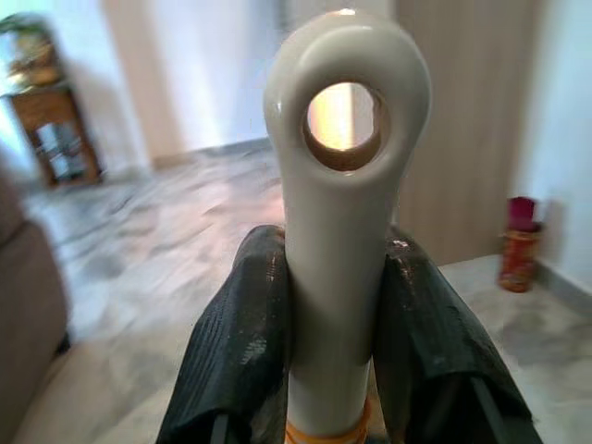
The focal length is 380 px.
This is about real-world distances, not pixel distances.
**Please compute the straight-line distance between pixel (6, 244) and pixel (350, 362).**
roughly 112.2 centimeters

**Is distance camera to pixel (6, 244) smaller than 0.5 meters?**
no

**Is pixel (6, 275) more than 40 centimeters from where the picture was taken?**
yes

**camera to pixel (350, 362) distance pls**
roughly 8.2 centimeters

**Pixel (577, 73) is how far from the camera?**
roughly 93.6 centimeters

